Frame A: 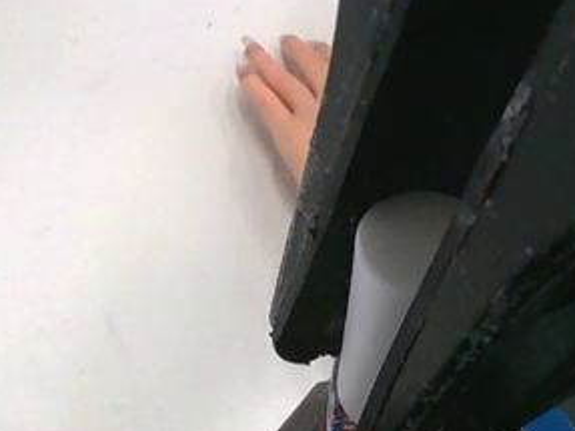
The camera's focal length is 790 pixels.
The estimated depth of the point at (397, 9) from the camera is 7.2 centimetres.
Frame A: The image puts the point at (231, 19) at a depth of 54.5 centimetres.
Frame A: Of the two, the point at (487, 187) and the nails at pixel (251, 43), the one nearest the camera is the point at (487, 187).
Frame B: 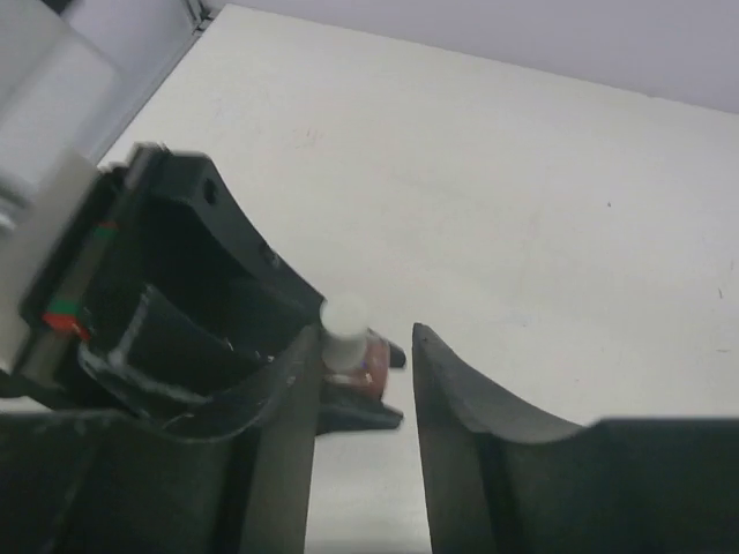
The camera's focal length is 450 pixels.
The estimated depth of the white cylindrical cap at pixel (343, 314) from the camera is 14.5 centimetres.
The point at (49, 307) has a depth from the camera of 10.2 centimetres.
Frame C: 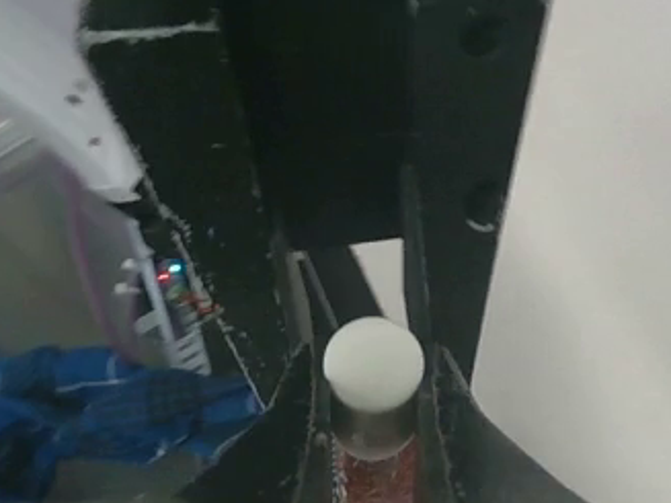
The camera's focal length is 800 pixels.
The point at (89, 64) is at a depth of 11.8 centimetres.
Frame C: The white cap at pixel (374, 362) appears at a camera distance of 12.4 centimetres.
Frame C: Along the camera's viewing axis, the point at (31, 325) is 69.7 centimetres out.
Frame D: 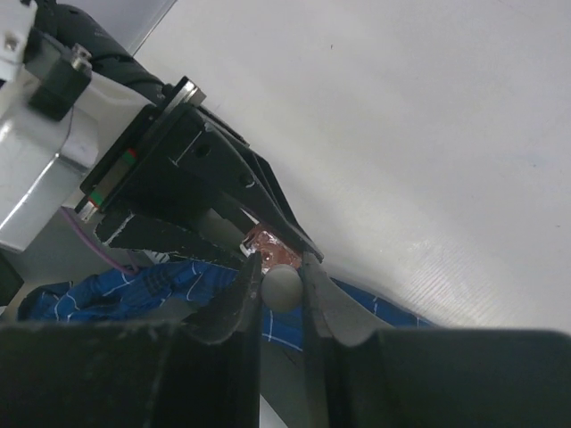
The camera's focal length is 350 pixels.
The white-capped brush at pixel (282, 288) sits 12.4 centimetres from the camera.
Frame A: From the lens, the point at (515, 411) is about 8.4 centimetres away.
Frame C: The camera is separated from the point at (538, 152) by 59.2 centimetres.
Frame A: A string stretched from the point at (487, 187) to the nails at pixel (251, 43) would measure 45.2 centimetres.
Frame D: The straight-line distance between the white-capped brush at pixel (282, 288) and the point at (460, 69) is 46.4 centimetres.
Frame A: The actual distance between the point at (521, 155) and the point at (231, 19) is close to 50.1 centimetres.
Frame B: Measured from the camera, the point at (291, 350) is 11.9 centimetres away.
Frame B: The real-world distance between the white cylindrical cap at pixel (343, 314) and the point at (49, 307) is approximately 7.8 centimetres.
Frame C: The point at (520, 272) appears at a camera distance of 55.4 centimetres.
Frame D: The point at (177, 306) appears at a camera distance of 54.2 centimetres.
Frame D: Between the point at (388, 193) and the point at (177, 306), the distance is 36.0 centimetres.
